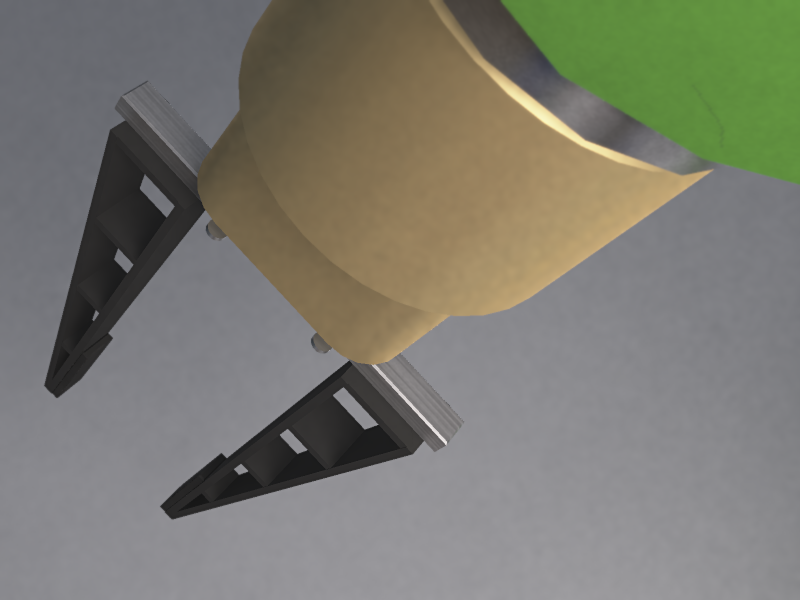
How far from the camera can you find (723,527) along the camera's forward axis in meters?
0.458

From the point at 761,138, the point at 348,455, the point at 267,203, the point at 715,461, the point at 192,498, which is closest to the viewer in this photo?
the point at 761,138

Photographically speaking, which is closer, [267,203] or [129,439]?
[267,203]

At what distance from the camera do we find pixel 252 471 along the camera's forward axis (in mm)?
291

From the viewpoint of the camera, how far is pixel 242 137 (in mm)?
212

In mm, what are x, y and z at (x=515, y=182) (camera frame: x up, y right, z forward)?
(17, 17, 154)

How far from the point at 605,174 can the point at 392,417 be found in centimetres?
10.9

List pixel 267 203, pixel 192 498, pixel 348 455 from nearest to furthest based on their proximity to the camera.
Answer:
1. pixel 267 203
2. pixel 348 455
3. pixel 192 498

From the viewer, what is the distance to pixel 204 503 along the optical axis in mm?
319

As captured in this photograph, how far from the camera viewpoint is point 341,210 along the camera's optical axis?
0.171m

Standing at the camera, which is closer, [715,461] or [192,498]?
[192,498]

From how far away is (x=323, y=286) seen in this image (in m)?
0.221

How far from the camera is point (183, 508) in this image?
0.331 meters

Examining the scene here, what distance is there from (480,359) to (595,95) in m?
0.356

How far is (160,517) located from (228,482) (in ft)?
0.509

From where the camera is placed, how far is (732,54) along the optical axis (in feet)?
0.386

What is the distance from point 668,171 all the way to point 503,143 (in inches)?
0.98

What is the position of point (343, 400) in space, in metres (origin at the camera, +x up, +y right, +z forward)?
(-0.045, -0.025, 0.480)

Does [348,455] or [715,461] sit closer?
[348,455]

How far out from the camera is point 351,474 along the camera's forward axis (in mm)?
467

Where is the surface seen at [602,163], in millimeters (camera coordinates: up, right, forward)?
(19, 28, 148)

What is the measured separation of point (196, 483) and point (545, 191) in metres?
0.194

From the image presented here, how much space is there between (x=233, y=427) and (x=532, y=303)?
149mm
